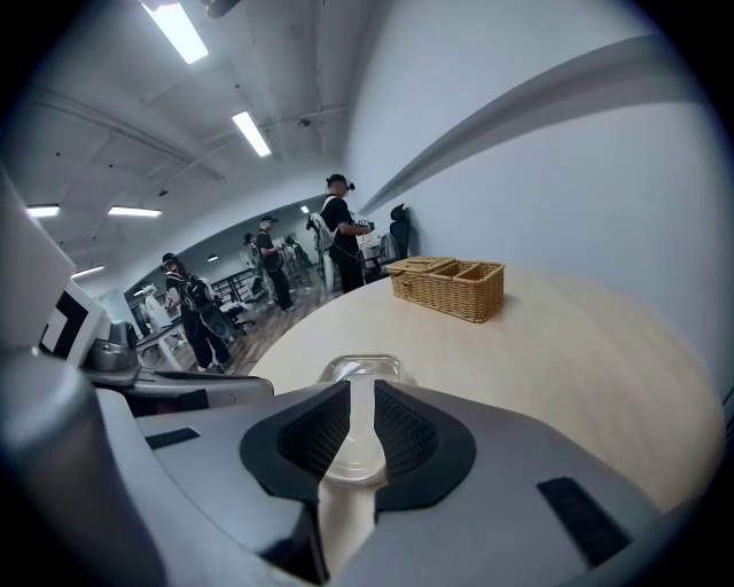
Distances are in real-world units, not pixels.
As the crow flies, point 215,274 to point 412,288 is 6.229 m.
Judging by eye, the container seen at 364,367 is 0.240 m from the camera.
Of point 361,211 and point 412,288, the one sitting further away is point 361,211.
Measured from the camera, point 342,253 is 1.686 m away.
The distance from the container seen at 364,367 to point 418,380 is 0.083 m.
